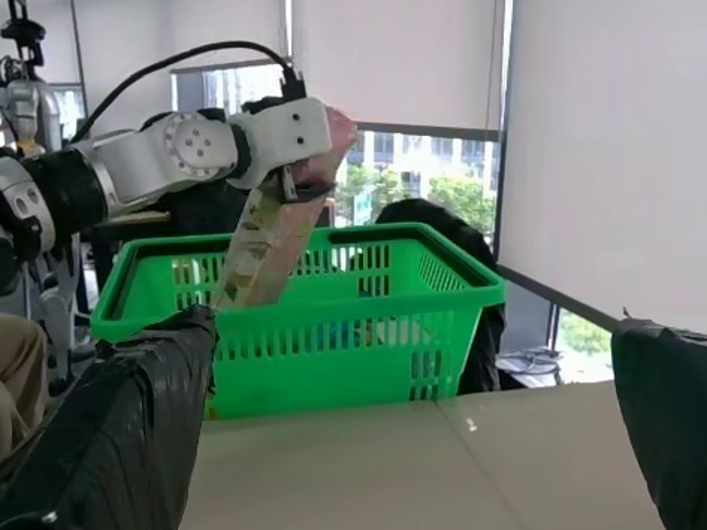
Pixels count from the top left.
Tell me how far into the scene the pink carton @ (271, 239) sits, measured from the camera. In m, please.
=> The camera is 0.556 m from the pink carton @ (271, 239).
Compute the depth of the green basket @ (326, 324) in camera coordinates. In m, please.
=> It's about 0.551 m away.
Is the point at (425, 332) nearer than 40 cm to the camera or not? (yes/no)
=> no
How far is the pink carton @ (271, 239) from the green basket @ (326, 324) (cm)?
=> Roughly 9.5 cm.
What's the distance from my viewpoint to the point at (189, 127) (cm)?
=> Depth: 42.4 cm.
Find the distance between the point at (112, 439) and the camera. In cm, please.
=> 6.3 cm or so.
